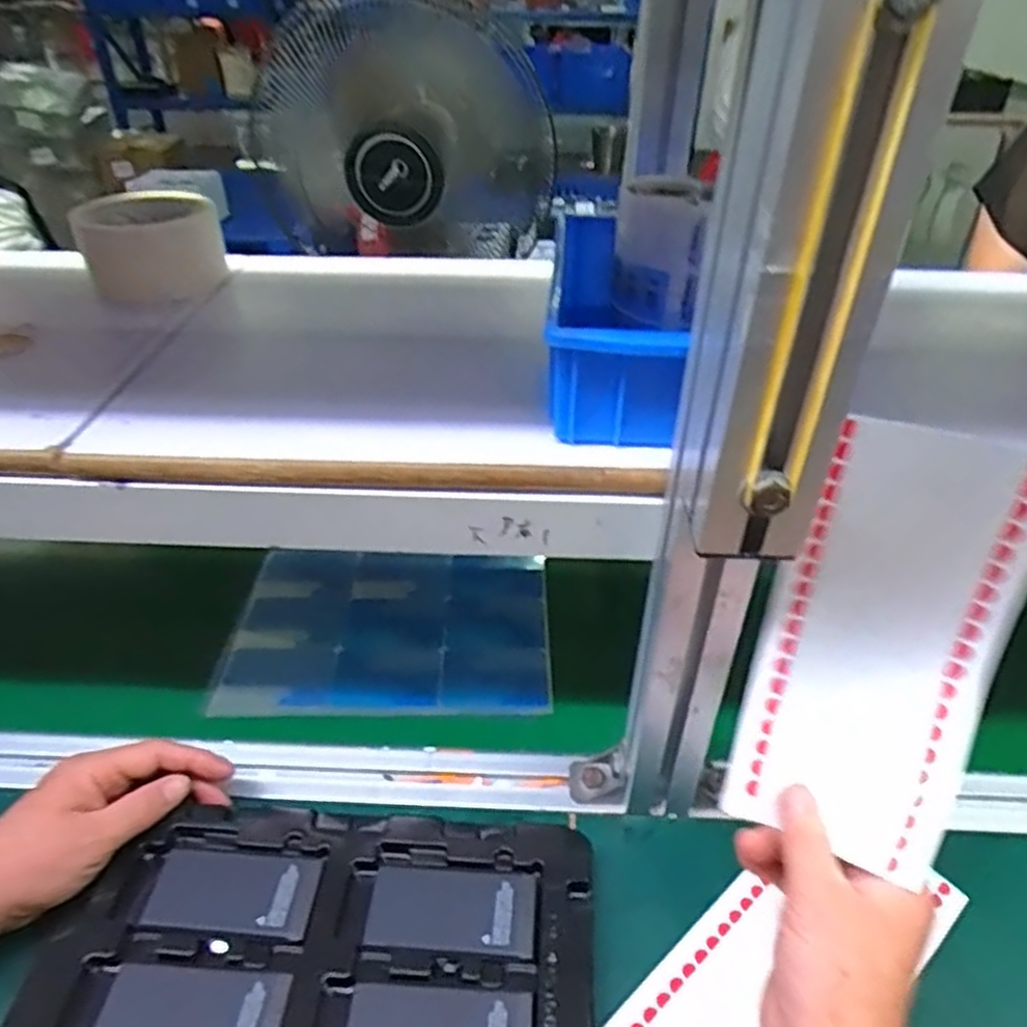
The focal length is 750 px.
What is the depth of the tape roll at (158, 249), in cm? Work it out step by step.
Opposite edges: (75, 246), (225, 246)
Actual span ~ 11.0 cm
Span in the image = 225 - 75 = 150 px
Distance from the camera = focal length * actual span / span in the image = 750 * 11.0 / 150 = 55.0 cm
